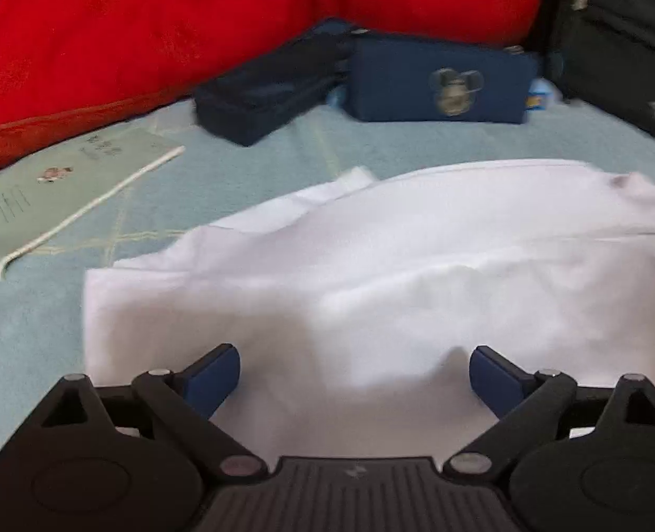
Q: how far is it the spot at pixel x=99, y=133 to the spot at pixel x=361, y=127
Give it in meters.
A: 0.295 meters
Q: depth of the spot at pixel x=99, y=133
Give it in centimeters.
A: 37.6 centimeters
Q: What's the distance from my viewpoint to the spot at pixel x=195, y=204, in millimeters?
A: 285 millimeters
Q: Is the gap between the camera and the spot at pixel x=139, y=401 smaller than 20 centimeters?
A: yes
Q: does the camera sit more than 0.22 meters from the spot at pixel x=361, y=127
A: yes
